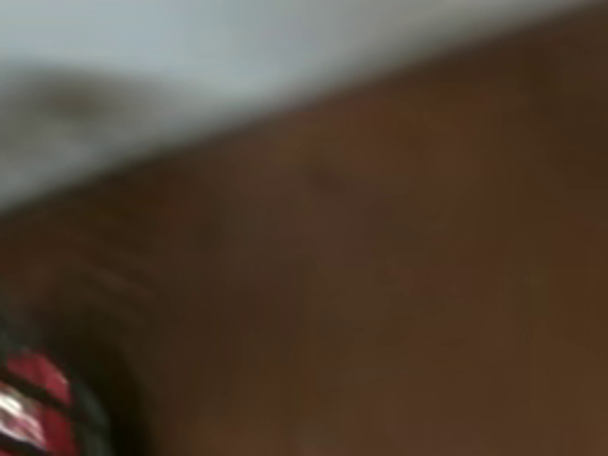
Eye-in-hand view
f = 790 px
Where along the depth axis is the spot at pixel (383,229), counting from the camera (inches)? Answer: 22.5 in
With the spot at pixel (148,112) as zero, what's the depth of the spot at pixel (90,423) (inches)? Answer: -4.8 in
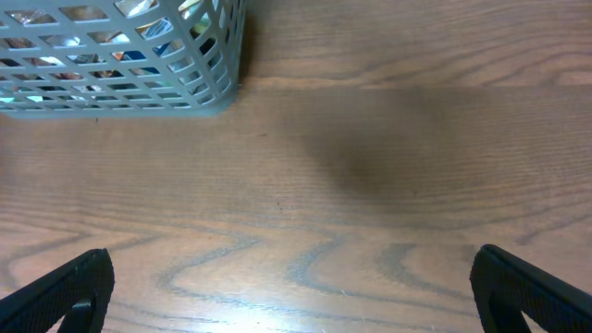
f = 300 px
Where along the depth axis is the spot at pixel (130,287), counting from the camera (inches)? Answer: 12.4 in
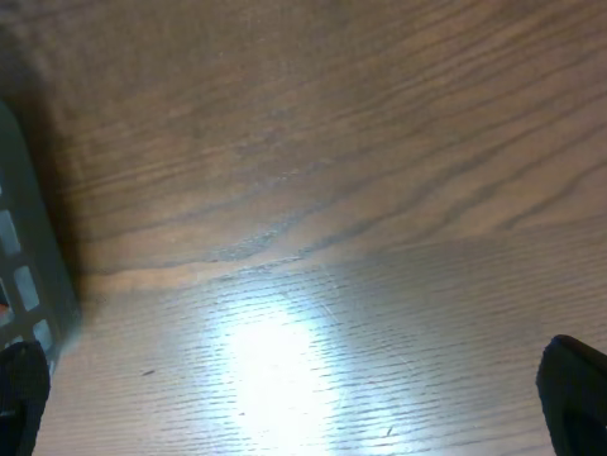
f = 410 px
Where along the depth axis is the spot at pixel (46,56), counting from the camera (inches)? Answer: 10.5 in
